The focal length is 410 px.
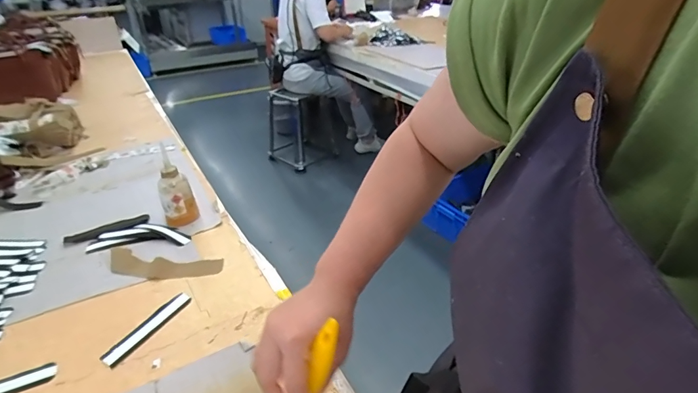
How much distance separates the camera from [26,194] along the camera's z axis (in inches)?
35.25

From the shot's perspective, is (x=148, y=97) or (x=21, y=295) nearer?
(x=21, y=295)

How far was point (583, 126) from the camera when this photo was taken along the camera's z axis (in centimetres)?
19.4

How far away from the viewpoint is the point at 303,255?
75.93 inches

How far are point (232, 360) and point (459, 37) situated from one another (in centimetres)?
45.7

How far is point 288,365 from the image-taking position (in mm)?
338

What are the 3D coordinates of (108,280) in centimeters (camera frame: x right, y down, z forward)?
(-39.9, 14.0, 65.3)

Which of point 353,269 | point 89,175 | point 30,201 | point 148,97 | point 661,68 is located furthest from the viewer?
point 148,97

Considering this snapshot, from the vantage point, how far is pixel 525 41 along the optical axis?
0.23 m

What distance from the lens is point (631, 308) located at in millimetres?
128

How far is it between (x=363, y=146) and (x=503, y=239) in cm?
257.6

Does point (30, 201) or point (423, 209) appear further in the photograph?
point (30, 201)

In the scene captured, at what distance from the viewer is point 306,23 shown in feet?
7.31

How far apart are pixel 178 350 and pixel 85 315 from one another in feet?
0.59

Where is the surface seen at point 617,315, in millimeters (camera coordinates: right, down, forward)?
(85, 38, 135)

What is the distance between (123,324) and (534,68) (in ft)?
1.98

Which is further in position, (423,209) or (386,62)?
(386,62)

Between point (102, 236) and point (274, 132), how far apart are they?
2192 millimetres

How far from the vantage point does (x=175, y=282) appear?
0.65m

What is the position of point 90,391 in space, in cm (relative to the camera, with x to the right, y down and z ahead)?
(-31.6, 23.7, 47.5)

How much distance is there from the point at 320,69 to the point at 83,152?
1468 millimetres

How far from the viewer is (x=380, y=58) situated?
1905 millimetres

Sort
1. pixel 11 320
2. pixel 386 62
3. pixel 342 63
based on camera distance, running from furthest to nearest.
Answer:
pixel 342 63, pixel 386 62, pixel 11 320
